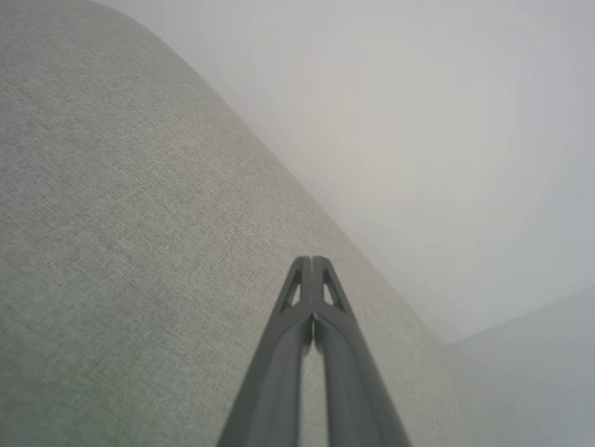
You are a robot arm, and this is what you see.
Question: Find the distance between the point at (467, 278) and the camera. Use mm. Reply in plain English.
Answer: The range from the camera to the point at (467, 278) is 717 millimetres.

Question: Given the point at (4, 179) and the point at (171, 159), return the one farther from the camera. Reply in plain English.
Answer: Of the point at (4, 179) and the point at (171, 159), the one with the larger depth is the point at (171, 159).

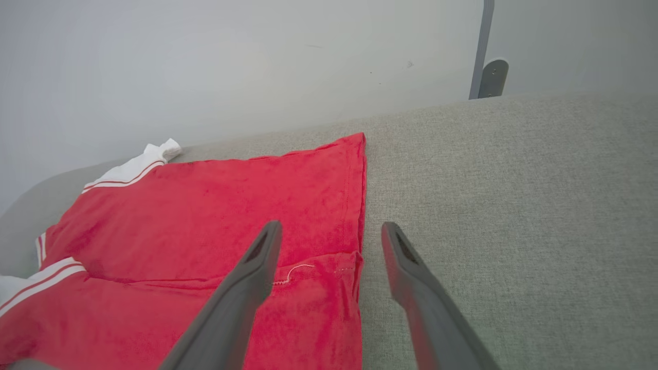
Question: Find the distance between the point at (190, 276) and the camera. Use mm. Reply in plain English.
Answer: The range from the camera to the point at (190, 276) is 222 millimetres.

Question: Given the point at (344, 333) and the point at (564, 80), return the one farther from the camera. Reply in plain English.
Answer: Of the point at (344, 333) and the point at (564, 80), the one with the larger depth is the point at (564, 80).

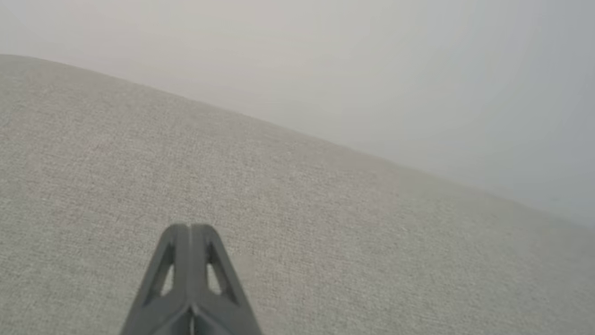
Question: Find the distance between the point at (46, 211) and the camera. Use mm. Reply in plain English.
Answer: The range from the camera to the point at (46, 211) is 247 millimetres.

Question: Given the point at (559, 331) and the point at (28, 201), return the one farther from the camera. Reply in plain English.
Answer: Of the point at (559, 331) and the point at (28, 201), the one with the larger depth is the point at (559, 331).

